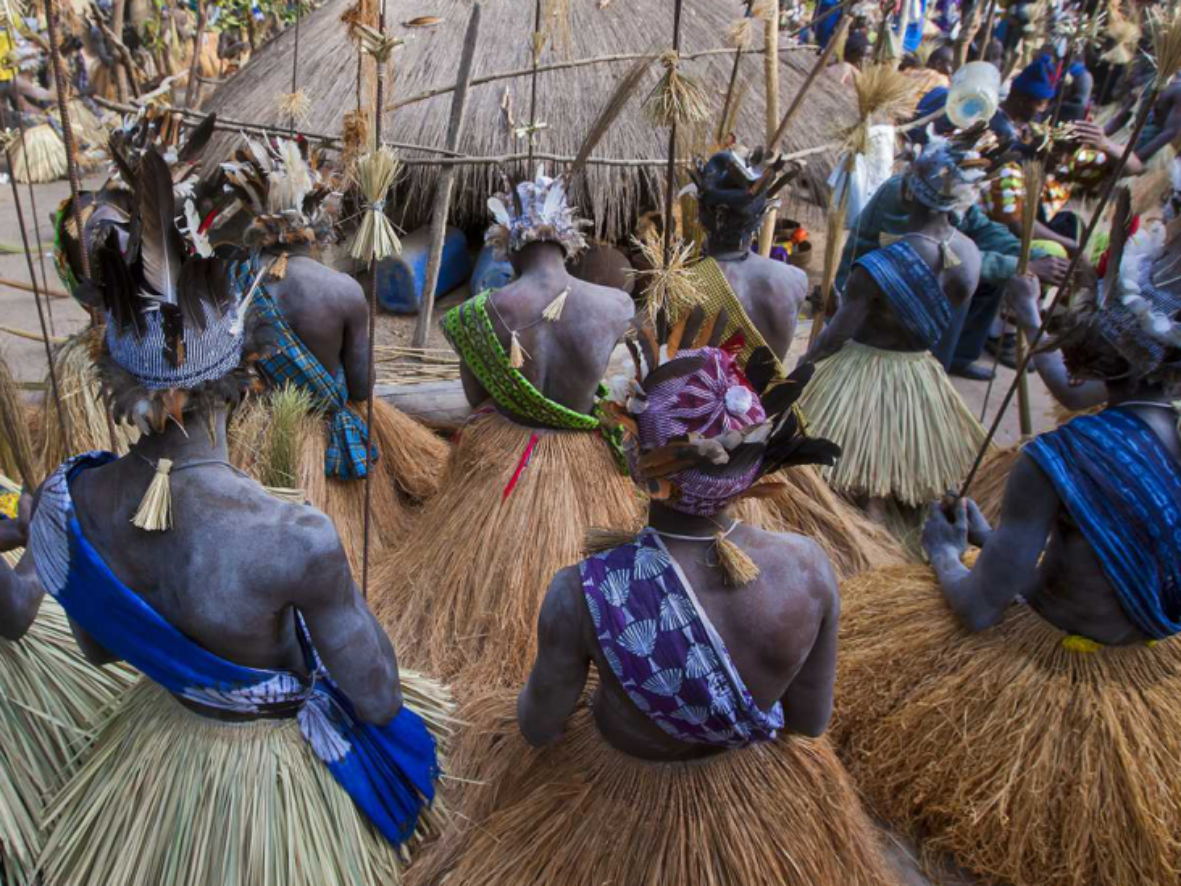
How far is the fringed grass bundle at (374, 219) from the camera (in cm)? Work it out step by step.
Opposite edges: (376, 148), (376, 262)
True span ≈ 23.4 cm
Span in pixels = 262 − 148 = 114 px
Focal length ≈ 910 px
Distance = focal length × true span / span in pixels = 910 × 23.4 / 114 = 186.8 cm
